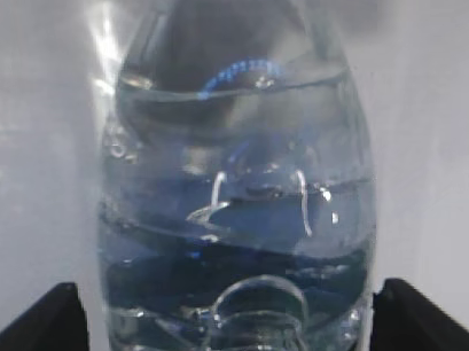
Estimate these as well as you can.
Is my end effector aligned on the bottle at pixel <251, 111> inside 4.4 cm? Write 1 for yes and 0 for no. 1
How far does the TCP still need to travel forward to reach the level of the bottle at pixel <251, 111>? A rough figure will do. Roughly 0.04 m
